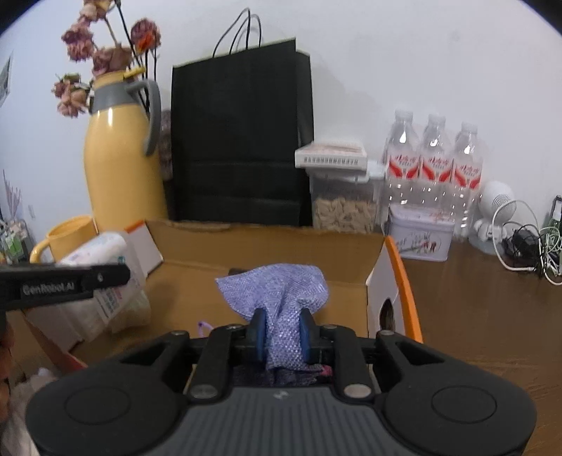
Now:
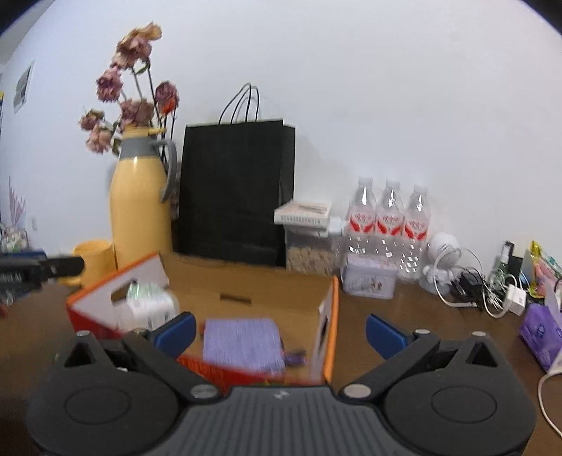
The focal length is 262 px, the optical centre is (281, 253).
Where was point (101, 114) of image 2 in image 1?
[76, 77]
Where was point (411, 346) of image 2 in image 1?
on the gripper
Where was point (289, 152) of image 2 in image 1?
[306, 82]
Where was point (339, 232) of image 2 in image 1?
[381, 176]
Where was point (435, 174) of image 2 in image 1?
[481, 111]
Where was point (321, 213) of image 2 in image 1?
[357, 152]
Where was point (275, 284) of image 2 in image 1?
[304, 250]
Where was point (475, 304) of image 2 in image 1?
[533, 268]
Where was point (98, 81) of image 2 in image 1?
[65, 37]
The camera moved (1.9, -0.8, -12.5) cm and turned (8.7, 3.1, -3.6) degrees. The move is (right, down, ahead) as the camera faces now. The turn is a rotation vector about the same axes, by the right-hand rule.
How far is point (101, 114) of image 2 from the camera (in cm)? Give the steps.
Match in image 1: (76, 77)
Lens distortion: too large to triangulate
Depth by eye ≈ 53.8 cm
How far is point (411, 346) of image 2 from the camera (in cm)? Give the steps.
Match in image 1: it moves with the camera, so can't triangulate
Depth by eye ≈ 7.6 cm
